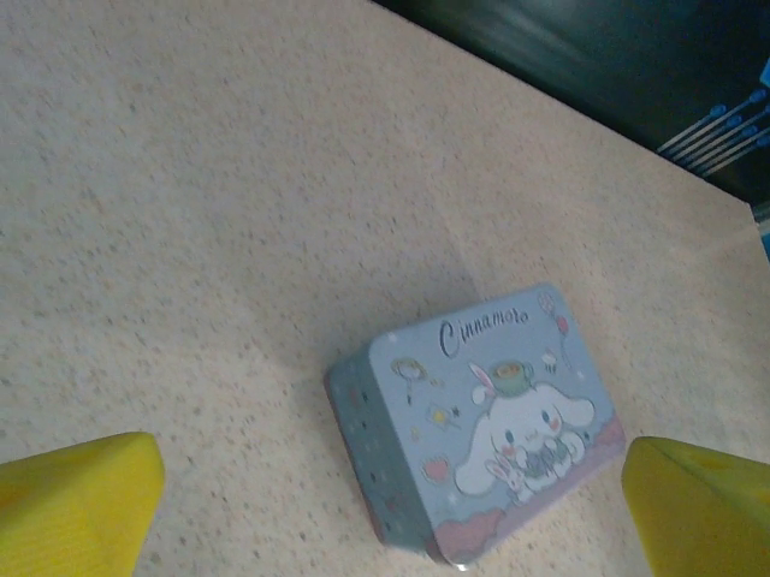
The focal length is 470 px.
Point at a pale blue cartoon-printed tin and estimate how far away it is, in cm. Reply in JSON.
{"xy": [474, 411], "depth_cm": 27.5}
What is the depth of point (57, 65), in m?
0.314
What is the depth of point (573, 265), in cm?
49.5
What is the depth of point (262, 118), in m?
0.376
